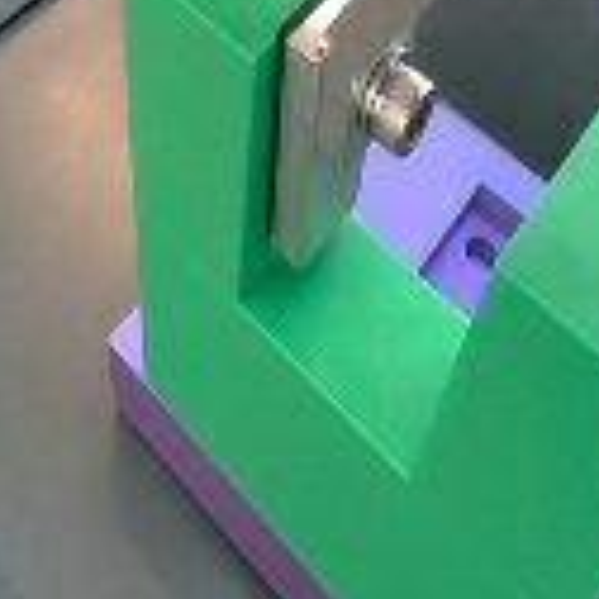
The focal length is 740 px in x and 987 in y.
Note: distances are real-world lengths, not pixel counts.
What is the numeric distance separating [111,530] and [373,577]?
0.809 feet

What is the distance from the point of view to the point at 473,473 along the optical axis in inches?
4.91

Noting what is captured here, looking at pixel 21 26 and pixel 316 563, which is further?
pixel 21 26

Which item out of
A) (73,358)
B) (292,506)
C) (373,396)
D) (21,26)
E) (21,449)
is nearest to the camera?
(373,396)

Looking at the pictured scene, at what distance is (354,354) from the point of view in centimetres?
14.9

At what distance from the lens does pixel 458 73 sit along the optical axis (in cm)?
56.0

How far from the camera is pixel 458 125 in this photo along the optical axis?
0.464 metres

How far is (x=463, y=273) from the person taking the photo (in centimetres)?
44.3

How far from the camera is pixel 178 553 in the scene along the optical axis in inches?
14.97

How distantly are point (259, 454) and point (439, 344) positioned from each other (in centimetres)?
4.8

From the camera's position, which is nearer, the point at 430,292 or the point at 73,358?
the point at 430,292

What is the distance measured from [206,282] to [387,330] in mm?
37

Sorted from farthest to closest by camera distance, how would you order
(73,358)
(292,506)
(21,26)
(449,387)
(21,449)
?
(21,26), (73,358), (21,449), (292,506), (449,387)

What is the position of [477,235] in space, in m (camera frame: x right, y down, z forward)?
(0.104, -0.028, 0.456)

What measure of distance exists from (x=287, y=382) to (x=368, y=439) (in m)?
0.020

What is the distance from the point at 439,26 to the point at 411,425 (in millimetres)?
452

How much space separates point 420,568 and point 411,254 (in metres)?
0.275

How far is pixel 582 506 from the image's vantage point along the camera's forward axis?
111mm

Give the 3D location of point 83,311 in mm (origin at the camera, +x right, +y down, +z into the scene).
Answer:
(-130, 5, 435)

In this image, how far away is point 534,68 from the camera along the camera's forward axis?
0.520 metres

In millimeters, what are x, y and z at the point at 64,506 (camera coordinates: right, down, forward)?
(-125, 83, 381)

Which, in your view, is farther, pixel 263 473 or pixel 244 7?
pixel 263 473

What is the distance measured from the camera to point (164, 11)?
0.123 meters
